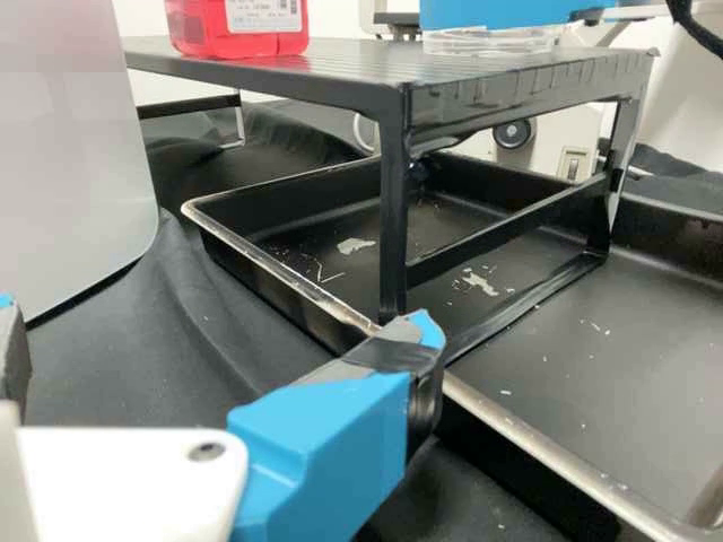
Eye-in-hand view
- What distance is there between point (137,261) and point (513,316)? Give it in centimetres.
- roughly 27.1 centimetres
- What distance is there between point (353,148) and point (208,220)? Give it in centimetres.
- roughly 28.8 centimetres
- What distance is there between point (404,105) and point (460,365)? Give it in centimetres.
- roughly 14.9 centimetres
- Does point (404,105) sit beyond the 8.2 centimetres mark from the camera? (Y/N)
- Y
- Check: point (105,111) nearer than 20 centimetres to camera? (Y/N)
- N
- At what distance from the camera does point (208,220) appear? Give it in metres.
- roughly 0.367 metres
